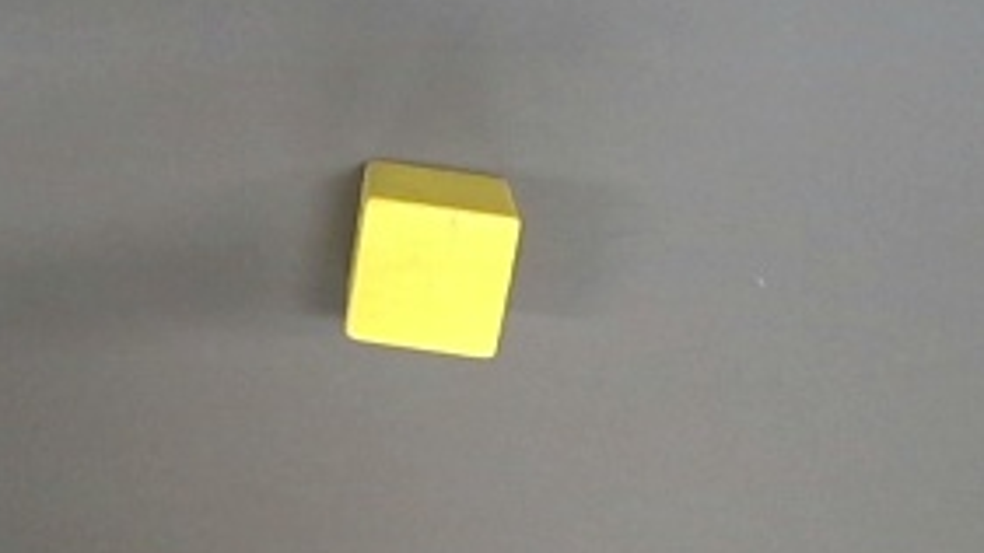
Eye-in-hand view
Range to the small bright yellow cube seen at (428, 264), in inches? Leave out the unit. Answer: 16.9
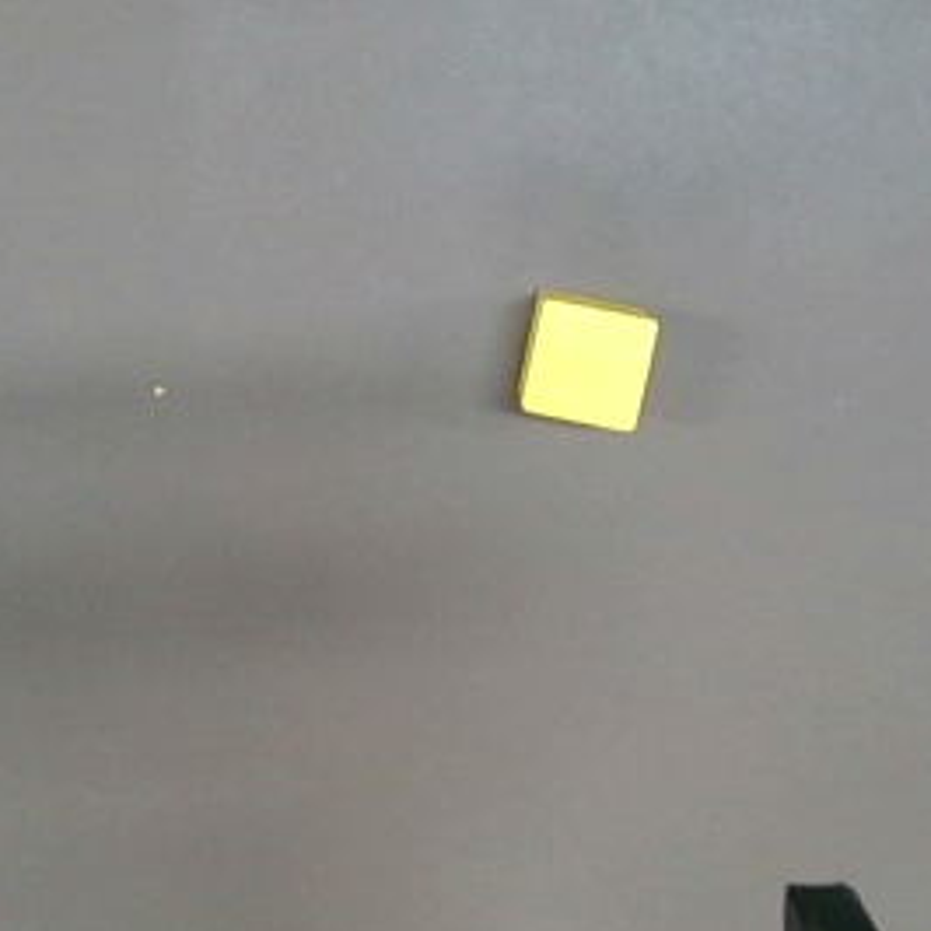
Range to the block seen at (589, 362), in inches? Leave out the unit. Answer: 22.4
